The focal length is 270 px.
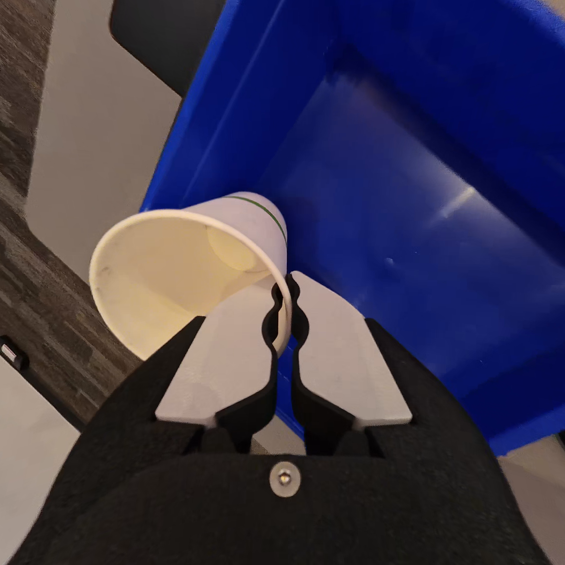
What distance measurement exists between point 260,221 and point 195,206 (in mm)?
30

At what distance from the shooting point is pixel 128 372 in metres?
1.625

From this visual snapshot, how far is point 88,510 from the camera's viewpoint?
4.5 cm

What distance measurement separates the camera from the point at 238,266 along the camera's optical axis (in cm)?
18.4

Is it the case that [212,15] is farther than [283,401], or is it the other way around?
[212,15]

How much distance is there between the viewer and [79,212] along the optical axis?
1.097 ft

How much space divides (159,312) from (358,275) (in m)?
0.162

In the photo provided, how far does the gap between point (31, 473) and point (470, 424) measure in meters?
2.636

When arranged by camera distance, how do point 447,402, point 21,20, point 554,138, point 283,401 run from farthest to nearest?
1. point 21,20
2. point 283,401
3. point 554,138
4. point 447,402

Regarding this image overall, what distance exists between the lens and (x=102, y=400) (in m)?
1.843

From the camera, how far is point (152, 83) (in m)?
0.253

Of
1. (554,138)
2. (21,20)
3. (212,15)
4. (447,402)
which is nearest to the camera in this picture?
(447,402)

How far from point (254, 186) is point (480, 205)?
178mm

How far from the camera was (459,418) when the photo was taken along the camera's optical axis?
6.3 cm

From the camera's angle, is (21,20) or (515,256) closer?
(515,256)

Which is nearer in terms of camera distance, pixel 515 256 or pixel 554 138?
pixel 554 138

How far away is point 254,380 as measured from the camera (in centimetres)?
7.2

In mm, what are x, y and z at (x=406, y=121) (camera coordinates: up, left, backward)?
(114, -88, -191)

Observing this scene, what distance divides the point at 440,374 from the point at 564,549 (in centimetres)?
20.9

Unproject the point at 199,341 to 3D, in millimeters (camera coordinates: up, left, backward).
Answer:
(-19, 26, -85)

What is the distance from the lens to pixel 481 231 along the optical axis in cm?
19.3

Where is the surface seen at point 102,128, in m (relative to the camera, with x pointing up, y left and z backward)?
(0.159, 0.186, -0.287)

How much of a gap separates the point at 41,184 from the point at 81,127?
10.4cm
